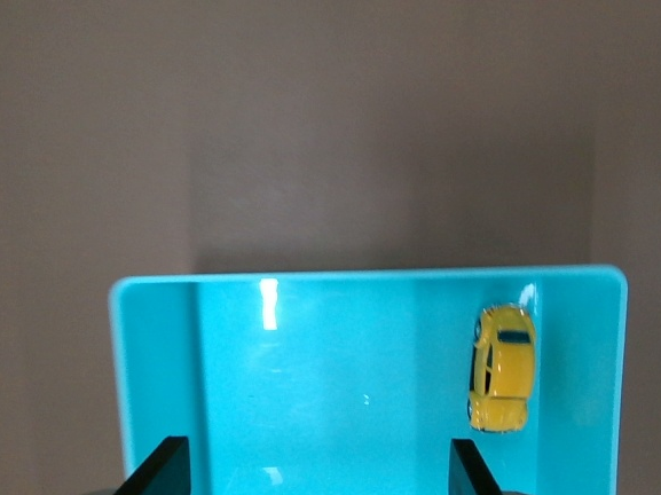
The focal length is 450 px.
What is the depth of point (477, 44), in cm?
34.8
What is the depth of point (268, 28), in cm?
34.7
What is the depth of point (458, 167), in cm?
35.9
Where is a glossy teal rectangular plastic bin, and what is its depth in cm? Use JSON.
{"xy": [314, 389], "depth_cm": 38.0}
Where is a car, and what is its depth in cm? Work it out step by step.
Position in the image: (502, 378)
Edges: (497, 431), (509, 305)
Size in the image = √((509 − 497)² + (431 − 305)²) = 127 px
Actual size ≈ 9.4 cm
Depth = focal length × actual size / size in the image = 450 × 9.4 / 127 = 33.3 cm
